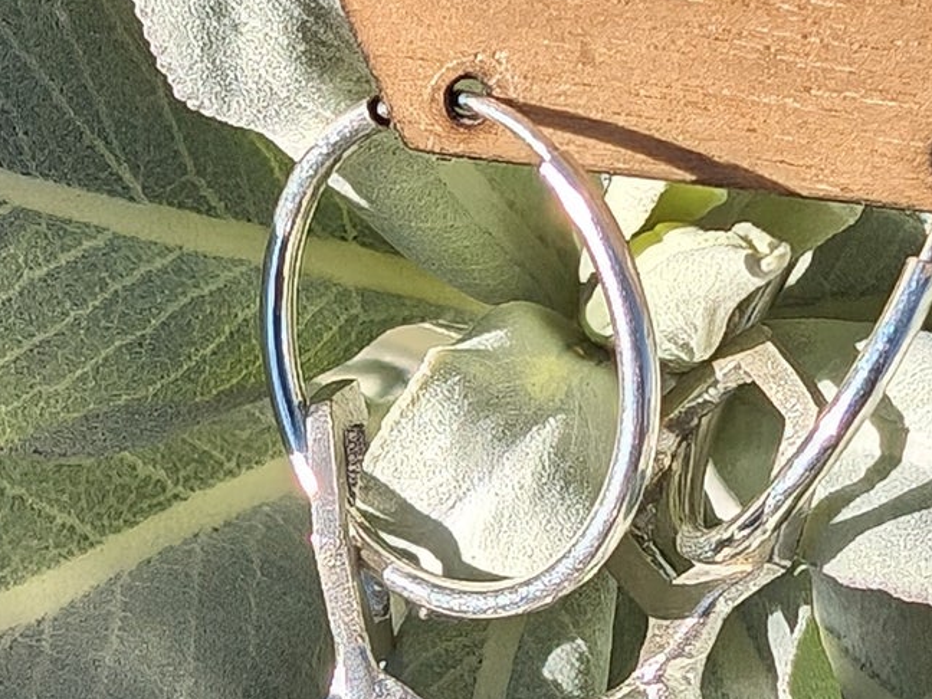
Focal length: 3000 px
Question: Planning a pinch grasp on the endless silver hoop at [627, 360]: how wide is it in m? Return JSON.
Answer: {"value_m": 0.022}

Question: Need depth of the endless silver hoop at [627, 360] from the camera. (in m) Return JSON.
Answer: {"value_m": 0.123}

